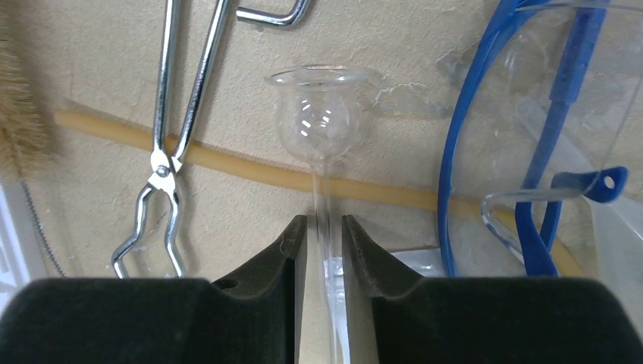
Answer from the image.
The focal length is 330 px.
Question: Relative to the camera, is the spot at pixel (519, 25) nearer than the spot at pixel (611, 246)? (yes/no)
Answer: yes

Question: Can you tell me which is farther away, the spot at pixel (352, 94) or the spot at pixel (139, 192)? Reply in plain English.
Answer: My answer is the spot at pixel (139, 192).

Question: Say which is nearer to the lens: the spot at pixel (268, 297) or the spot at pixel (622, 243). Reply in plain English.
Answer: I'd say the spot at pixel (268, 297).

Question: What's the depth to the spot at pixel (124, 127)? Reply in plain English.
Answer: Roughly 144mm from the viewpoint.

